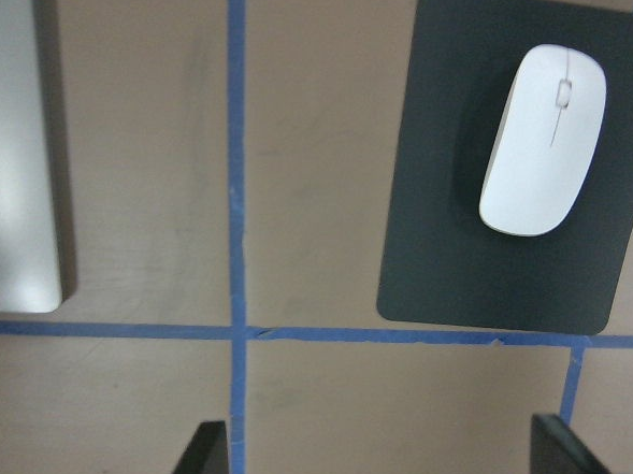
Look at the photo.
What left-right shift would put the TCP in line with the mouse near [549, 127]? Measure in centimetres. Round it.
Right by 11 centimeters.

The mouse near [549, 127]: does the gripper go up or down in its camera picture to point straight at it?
Up.

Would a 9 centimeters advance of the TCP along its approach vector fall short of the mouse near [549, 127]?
Yes.

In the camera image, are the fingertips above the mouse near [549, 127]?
No.

